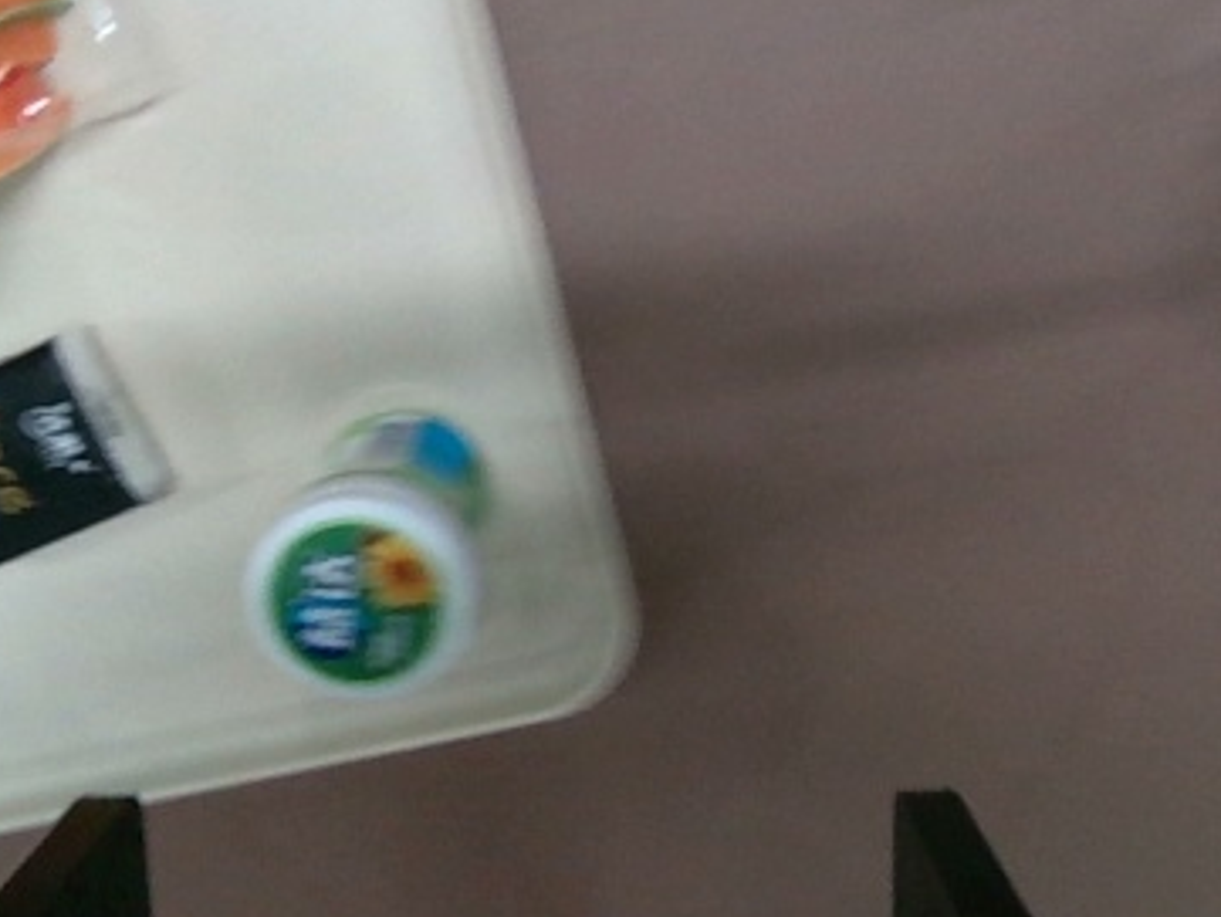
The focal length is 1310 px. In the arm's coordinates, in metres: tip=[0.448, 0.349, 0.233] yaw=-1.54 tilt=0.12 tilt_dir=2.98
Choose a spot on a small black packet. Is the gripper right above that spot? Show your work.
Small black packet: at (32, 451)
Going straight down, the gripper lands at: (602, 343)
Error right in the image ≈ -0.159 m
Error up in the image ≈ -0.022 m
Image right, in the arm's axes = (cos(yaw), sin(yaw)) = (cos(-1.54), sin(-1.54)) = (0.031, -1.000)
Image up, in the arm's axes = (-sin(yaw), cos(yaw)) = (1.000, 0.031)
Move = error right × image right + error up × image up = -0.159 × (0.031, -1.000) + (-0.022) × (1.000, 0.031) = (-0.027, 0.158) m
New position = tip + move = (0.448, 0.349) + (-0.027, 0.158) = (0.421, 0.507) m
Distance to move = √((-0.027)² + 0.158²) = 0.160 m
Lined up (within 0.02 m)? 0.160 ≥ 0.02, so no
